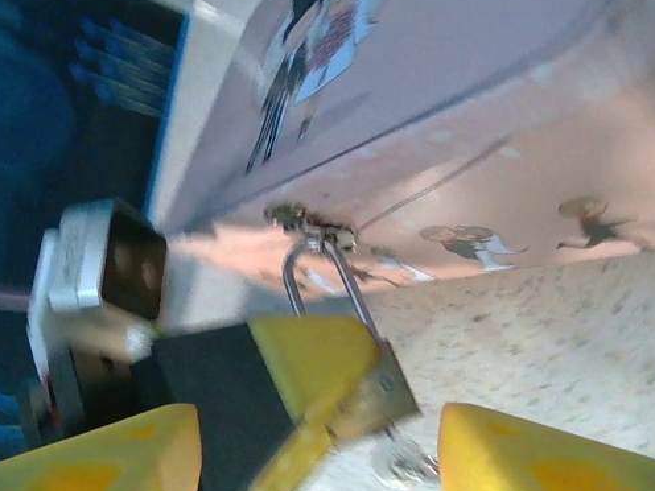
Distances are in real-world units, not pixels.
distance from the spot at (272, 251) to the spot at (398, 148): 10.3 centimeters
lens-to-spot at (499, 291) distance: 23.8 centimeters
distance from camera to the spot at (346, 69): 17.4 centimeters
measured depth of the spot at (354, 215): 17.9 centimeters
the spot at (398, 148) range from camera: 13.9 centimeters
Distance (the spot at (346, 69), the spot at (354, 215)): 5.0 centimeters
